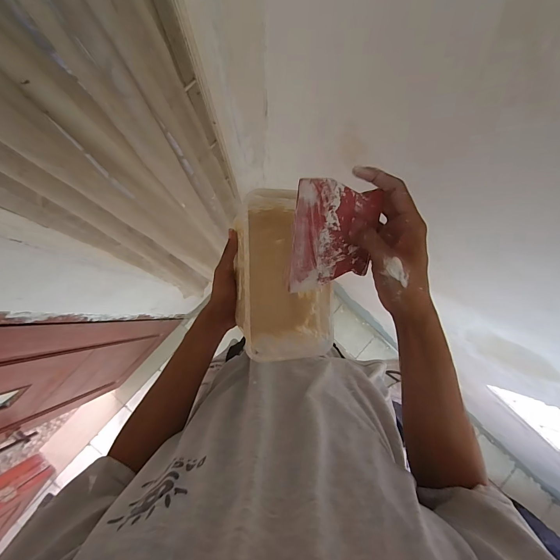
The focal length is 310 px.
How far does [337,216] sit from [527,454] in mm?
2182

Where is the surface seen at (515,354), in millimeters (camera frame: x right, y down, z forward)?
(699, 220, 935)

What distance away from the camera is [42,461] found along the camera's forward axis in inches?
75.57

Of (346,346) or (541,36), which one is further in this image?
(346,346)

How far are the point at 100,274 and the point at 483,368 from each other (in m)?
1.270

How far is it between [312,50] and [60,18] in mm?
425

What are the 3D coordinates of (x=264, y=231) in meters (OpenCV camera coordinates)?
(-0.023, -0.072, 0.466)

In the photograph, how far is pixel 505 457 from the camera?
2018 millimetres

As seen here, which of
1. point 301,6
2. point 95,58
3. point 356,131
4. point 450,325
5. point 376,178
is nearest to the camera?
point 376,178

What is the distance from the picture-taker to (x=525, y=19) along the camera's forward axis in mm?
333

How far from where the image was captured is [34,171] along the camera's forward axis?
40.9 cm

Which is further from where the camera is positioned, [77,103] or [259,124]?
[259,124]

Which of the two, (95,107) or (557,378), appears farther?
(557,378)

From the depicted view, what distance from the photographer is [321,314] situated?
414 mm

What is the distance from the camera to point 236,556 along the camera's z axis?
0.182m

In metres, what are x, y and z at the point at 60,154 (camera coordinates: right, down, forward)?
(-0.291, -0.167, 0.418)

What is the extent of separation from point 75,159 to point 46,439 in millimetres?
2245

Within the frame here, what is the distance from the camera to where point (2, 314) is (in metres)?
0.619

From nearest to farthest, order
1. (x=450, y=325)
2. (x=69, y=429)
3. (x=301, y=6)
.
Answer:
1. (x=301, y=6)
2. (x=450, y=325)
3. (x=69, y=429)

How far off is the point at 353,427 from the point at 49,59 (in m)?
0.532

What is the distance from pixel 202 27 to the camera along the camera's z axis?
516 mm

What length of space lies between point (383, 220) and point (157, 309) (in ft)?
4.161

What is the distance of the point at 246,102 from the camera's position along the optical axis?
76.5 centimetres
